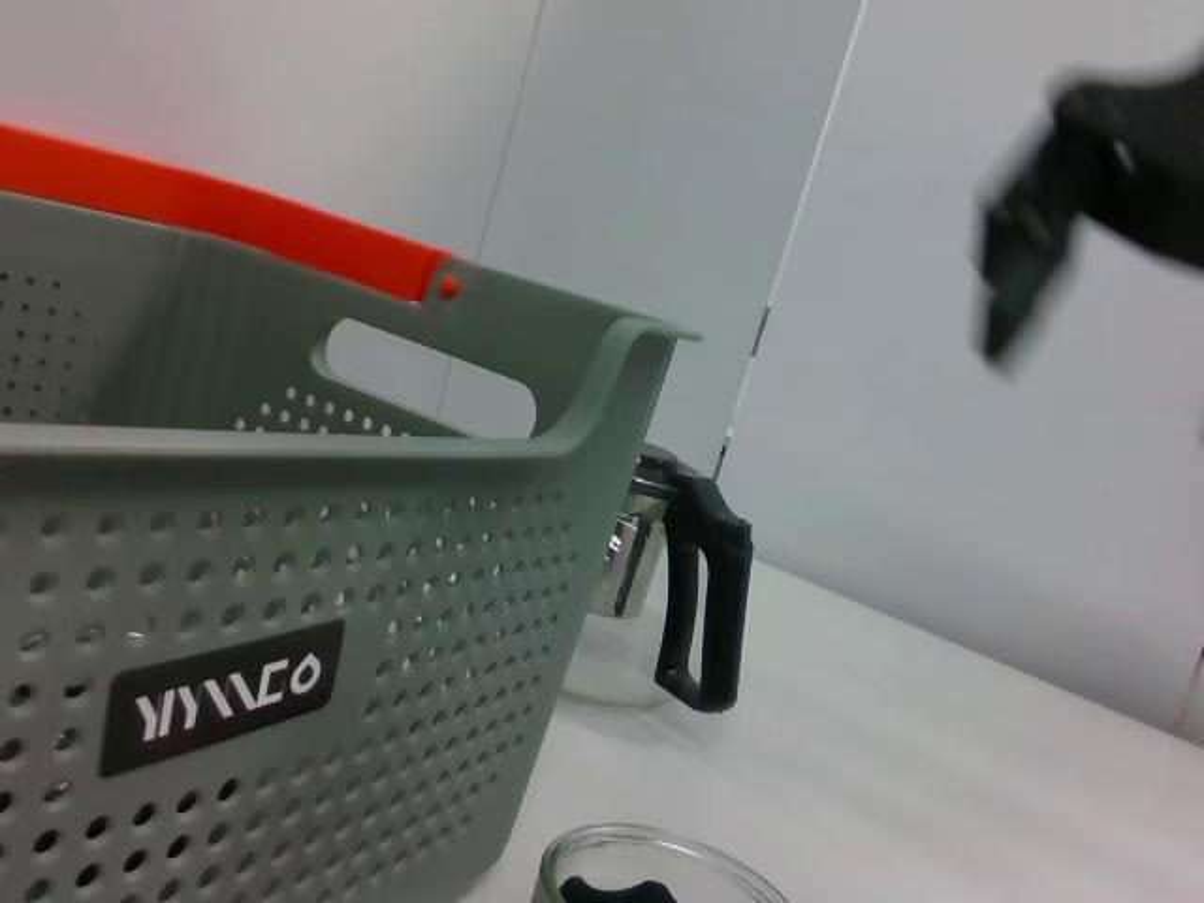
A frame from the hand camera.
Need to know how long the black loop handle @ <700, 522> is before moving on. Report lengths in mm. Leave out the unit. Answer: 108
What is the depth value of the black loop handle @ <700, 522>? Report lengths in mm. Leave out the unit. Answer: 532
